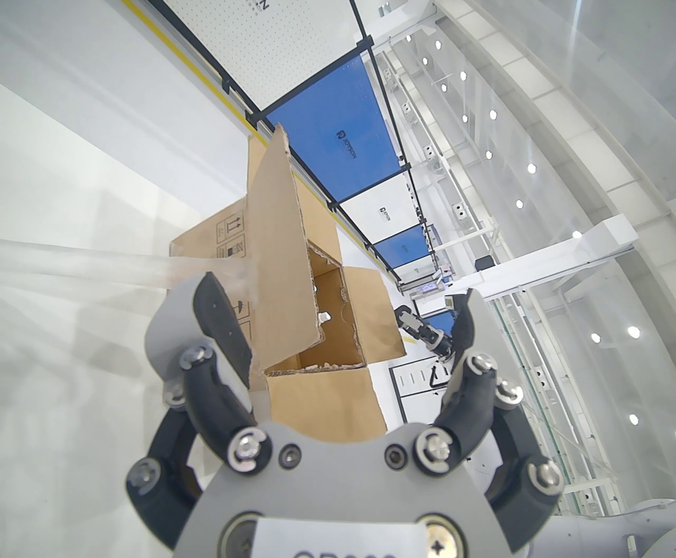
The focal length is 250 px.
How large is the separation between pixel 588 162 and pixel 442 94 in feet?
13.581

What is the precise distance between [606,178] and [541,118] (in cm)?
175.1

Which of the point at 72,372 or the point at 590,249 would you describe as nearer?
the point at 72,372

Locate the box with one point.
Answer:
[280, 263]

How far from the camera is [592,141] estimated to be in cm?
434.3

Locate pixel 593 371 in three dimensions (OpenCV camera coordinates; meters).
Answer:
(5.625, 2.089, 5.249)

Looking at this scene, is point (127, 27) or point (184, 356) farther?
point (127, 27)

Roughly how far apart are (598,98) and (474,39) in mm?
3058

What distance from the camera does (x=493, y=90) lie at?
553.4 cm

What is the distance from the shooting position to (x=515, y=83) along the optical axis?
4.949 m

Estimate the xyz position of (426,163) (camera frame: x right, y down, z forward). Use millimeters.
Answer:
(2200, -3033, 6554)

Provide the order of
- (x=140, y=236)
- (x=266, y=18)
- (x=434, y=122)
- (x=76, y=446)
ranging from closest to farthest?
(x=76, y=446) → (x=140, y=236) → (x=266, y=18) → (x=434, y=122)

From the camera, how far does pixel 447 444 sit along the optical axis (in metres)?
0.061

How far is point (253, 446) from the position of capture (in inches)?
2.33

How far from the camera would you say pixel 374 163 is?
2.841m

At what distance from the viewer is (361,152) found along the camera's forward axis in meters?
2.684

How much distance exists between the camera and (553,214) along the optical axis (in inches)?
203.57

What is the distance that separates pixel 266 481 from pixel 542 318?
24.554 feet
